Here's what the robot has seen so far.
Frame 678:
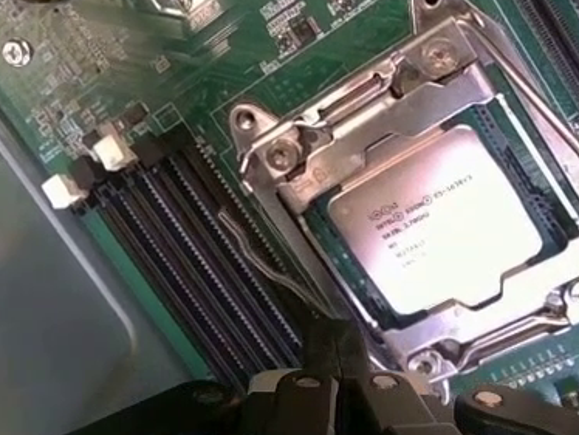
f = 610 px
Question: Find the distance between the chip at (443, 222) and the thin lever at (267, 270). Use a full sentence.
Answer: The distance of the chip at (443, 222) from the thin lever at (267, 270) is about 52 mm.

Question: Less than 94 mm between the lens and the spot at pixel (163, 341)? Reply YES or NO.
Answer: NO

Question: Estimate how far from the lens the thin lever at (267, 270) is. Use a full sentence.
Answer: By my estimate, the thin lever at (267, 270) is 174 mm from the camera.

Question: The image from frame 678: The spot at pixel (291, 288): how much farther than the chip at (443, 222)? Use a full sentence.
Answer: The depth of the spot at pixel (291, 288) exceeds that of the chip at (443, 222) by 23 mm.

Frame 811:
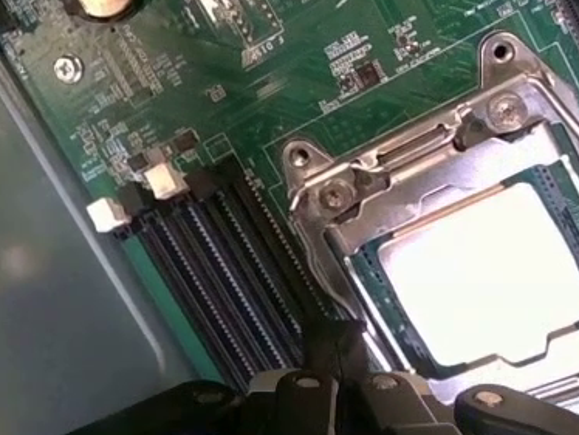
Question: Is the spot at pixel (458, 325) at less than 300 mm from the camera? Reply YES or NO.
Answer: YES

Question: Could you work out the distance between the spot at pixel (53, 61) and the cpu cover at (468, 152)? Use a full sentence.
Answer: The Euclidean distance from the spot at pixel (53, 61) to the cpu cover at (468, 152) measures 115 mm.

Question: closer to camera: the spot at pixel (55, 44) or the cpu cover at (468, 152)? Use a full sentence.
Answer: Of the spot at pixel (55, 44) and the cpu cover at (468, 152), nearest the camera position is the cpu cover at (468, 152).

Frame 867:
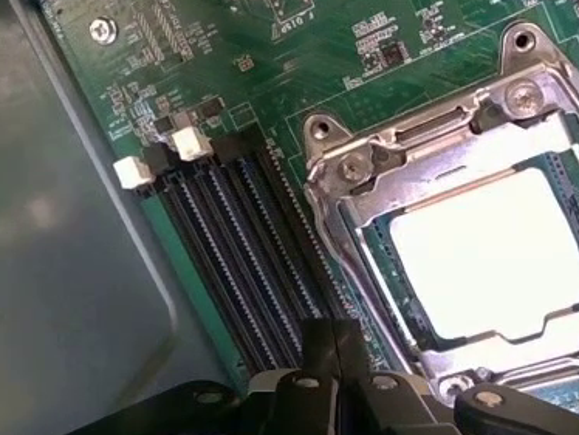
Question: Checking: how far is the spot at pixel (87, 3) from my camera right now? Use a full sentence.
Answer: Relative to the camera, the spot at pixel (87, 3) sits at a depth of 171 mm.

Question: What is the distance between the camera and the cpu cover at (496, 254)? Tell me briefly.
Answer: The depth of the cpu cover at (496, 254) is 158 mm.

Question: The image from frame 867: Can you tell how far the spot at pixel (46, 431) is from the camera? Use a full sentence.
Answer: From where the picture was taken, the spot at pixel (46, 431) is about 137 mm away.

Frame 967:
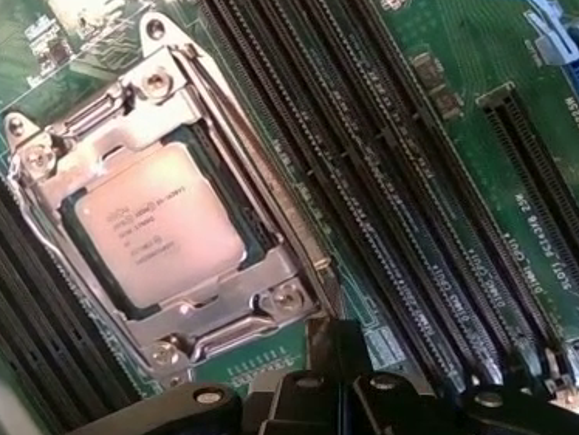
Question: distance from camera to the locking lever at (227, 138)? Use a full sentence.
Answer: The locking lever at (227, 138) appears at a camera distance of 161 mm.

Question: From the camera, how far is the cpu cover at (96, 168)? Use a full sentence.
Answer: Along the camera's viewing axis, the cpu cover at (96, 168) is 170 mm out.

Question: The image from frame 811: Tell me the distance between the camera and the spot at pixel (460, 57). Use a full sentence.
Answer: By my estimate, the spot at pixel (460, 57) is 144 mm from the camera.

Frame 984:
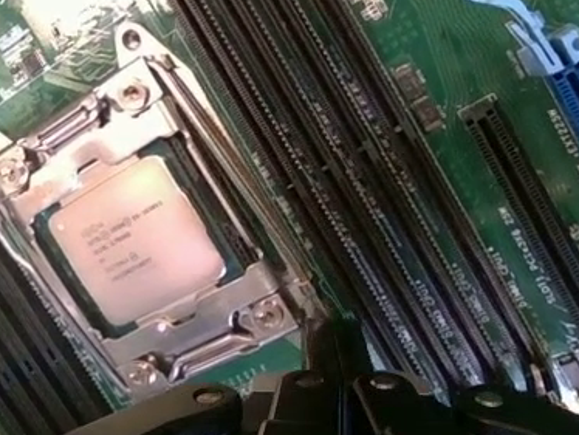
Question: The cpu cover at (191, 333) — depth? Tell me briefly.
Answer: The cpu cover at (191, 333) sits 172 mm from the camera.

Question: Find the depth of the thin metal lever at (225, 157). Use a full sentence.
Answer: Along the camera's viewing axis, the thin metal lever at (225, 157) is 157 mm out.

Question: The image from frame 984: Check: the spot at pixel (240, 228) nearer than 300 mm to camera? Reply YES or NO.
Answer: YES

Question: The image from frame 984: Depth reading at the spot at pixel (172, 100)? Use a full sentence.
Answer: The spot at pixel (172, 100) lies at roughly 155 mm from the camera.

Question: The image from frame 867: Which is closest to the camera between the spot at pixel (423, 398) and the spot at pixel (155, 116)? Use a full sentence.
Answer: Of the spot at pixel (155, 116) and the spot at pixel (423, 398), the one nearer the lens is the spot at pixel (423, 398).

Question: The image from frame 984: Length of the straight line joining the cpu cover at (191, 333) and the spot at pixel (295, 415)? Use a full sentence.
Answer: The direct distance between the cpu cover at (191, 333) and the spot at pixel (295, 415) works out to 78 mm.

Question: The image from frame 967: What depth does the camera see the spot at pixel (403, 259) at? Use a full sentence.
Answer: By my estimate, the spot at pixel (403, 259) is 161 mm from the camera.

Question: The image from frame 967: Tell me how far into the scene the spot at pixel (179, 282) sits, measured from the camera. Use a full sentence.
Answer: The distance from the camera to the spot at pixel (179, 282) is 176 mm.

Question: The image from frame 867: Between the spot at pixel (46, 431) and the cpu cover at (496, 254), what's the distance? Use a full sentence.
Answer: A string stretched from the spot at pixel (46, 431) to the cpu cover at (496, 254) would measure 115 mm.

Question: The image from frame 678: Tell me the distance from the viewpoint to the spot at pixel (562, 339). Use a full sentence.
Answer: Measured from the camera, the spot at pixel (562, 339) is 164 mm away.

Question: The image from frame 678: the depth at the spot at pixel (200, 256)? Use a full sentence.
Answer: Relative to the camera, the spot at pixel (200, 256) sits at a depth of 176 mm.

